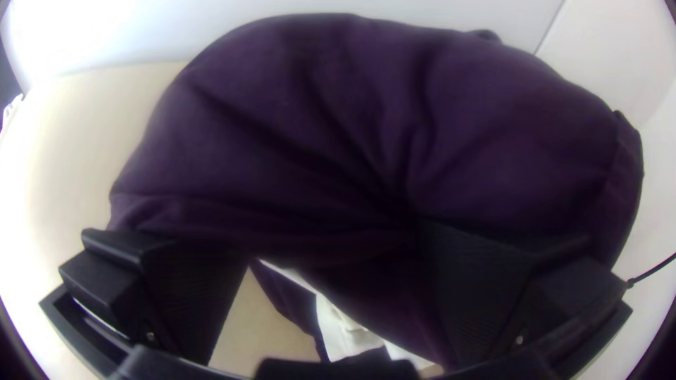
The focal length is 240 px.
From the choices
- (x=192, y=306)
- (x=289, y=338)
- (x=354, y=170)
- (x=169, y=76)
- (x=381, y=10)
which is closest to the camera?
(x=192, y=306)

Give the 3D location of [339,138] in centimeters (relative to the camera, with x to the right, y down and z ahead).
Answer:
(0.0, -1.0, 10.3)

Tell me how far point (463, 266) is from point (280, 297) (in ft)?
0.472

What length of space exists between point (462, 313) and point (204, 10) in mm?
523

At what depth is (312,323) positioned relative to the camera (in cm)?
15.3

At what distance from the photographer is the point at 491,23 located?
1.111ft

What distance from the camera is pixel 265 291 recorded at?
163 mm

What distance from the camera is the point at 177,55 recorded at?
16.09 inches

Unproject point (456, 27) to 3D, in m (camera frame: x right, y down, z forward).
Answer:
(0.220, -0.250, 0.362)

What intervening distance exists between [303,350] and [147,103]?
0.351 m

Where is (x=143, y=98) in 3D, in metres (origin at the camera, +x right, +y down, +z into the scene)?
(-0.284, -0.091, 0.257)

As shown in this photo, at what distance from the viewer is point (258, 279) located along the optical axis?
0.546 ft

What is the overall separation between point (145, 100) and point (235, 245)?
31.7cm

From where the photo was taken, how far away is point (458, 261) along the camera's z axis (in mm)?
66

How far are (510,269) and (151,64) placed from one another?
487mm

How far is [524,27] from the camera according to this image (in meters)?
0.323

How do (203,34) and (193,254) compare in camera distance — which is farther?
(203,34)

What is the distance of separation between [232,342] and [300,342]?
2.22 inches

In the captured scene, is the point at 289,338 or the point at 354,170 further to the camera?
the point at 289,338

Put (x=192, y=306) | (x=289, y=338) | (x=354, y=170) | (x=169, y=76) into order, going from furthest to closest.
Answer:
(x=169, y=76)
(x=289, y=338)
(x=354, y=170)
(x=192, y=306)

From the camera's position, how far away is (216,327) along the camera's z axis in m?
0.066

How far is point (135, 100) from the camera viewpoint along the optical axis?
0.253 metres

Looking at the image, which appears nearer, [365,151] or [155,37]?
[365,151]
